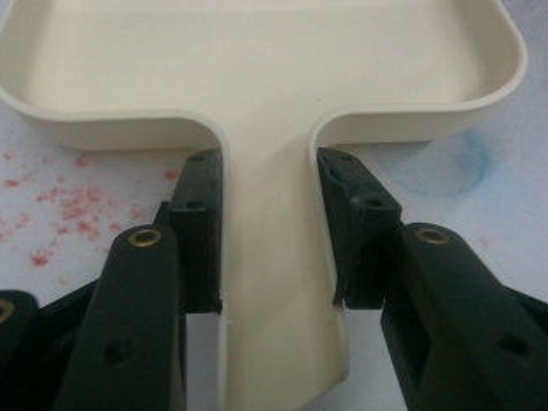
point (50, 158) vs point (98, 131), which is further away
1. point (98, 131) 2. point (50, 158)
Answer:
2
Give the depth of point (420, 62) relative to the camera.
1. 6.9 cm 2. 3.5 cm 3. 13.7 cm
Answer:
3
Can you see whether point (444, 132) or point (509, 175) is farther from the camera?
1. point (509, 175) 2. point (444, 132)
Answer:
1
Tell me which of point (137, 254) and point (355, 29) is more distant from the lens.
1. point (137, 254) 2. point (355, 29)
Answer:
2
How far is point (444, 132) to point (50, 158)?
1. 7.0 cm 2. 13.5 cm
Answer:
2
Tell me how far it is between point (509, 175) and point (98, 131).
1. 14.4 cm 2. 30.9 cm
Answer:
1
